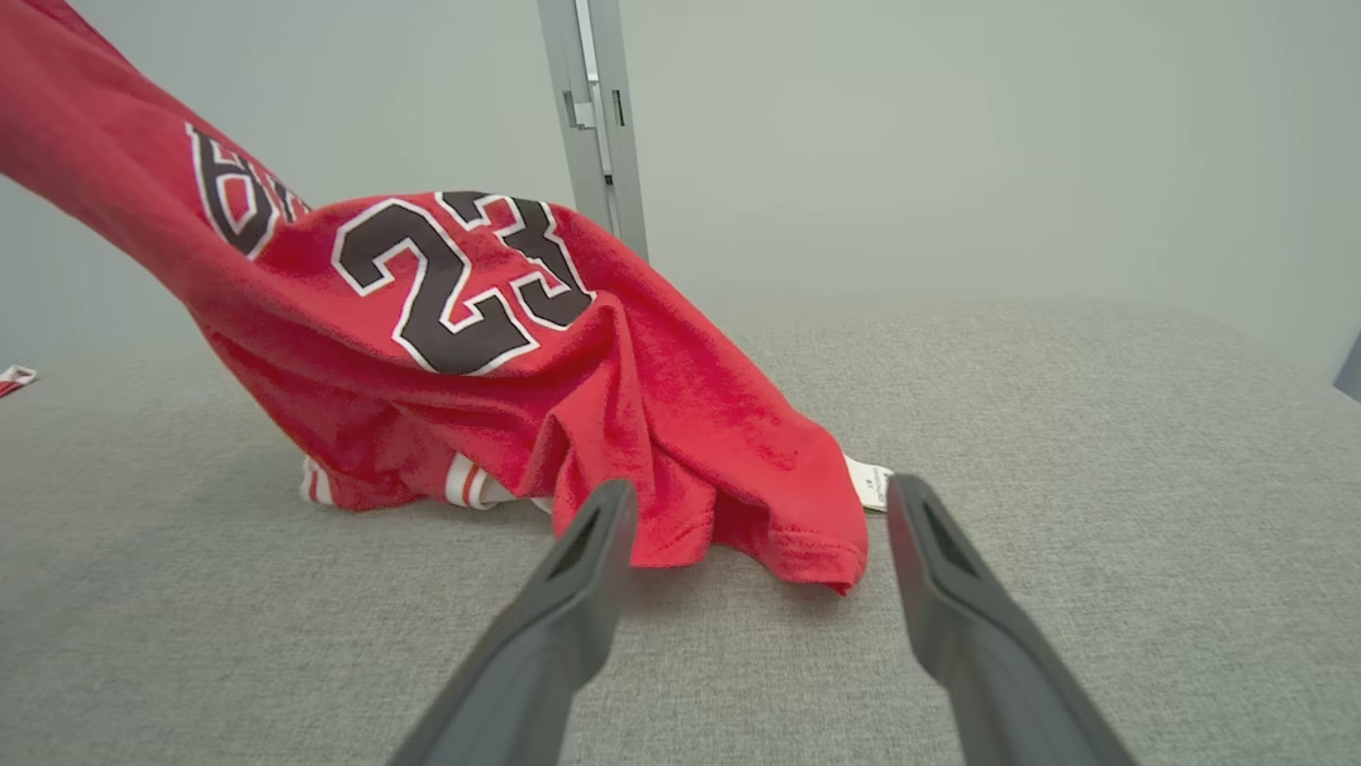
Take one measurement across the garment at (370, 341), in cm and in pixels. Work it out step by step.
True size ≈ 12.8 cm
Opposite edges: (316, 471), (433, 193)
Size in pixels = √((433 - 316)² + (471 - 193)²) = 302 px
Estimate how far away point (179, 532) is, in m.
0.278
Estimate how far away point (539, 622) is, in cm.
7.9
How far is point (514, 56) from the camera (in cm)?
66.0
